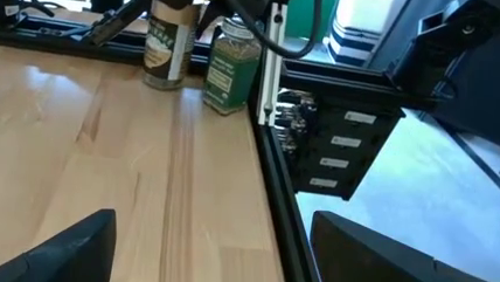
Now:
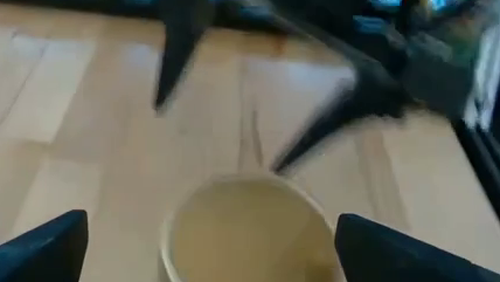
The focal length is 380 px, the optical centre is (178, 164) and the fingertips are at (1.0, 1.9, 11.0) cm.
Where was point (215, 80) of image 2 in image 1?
[77, 89]
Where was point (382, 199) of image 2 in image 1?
[178, 172]
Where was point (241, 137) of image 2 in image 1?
[83, 124]
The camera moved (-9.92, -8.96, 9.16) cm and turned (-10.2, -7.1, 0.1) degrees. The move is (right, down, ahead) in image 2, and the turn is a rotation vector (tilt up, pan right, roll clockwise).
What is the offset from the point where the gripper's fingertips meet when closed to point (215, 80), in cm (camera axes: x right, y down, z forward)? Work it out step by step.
Match in image 1: (77, 89)
Lens distortion: small
Corrected for the turn = (77, 89) rotated by (10.2, 7.1, -0.1) degrees = (122, 18)
Disparity in x = 122 - 215 = -93 px
Pixels from centre = 122 - 178 = -56 px
Depth = (focal length * move right - pixels from centre * move ahead) / disparity = (380 * (-9.92) - (-56) * 9.16) / (-93) = (-3769.6 - (-512.96)) / (-93) = -3256.64 / (-93) = 35.0 cm
Right of the camera = (x - centre x) * depth / focal length = (215 - 178) * 35.0 / 380 = 3.4 cm
Down from the camera = (y - centre y) * depth / focal length = (80 - 164) * 35.0 / 380 = -7.7 cm
From the fingertips = (right, down, depth) - fingertips = (3.4, -7.7, 35.0) - (1.0, 1.9, 11.0) = (2.4, -9.6, 24.0) cm
Between the fingers? no
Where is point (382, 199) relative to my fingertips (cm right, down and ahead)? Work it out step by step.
Match in image 1: (178, 172)
Lens distortion: small
Corrected for the turn = (178, 172) rotated by (10.2, 7.1, -0.1) degrees = (226, 104)
Disparity in x = 226 - 382 = -156 px
Pixels from centre = 226 - 178 = 48 px
Depth = (focal length * move right - pixels from centre * move ahead) / disparity = (380 * (-9.92) - 48 * 9.16) / (-156) = (-3769.6 - 439.68) / (-156) = -4209.28 / (-156) = 27.0 cm
Right of the camera = (x - centre x) * depth / focal length = (382 - 178) * 27.0 / 380 = 14.5 cm
Down from the camera = (y - centre y) * depth / focal length = (199 - 164) * 27.0 / 380 = 2.5 cm
From the fingertips = (right, down, depth) - fingertips = (14.5, 2.5, 27.0) - (1.0, 1.9, 11.0) = (13.5, 0.6, 16.0) cm
Between the fingers? no
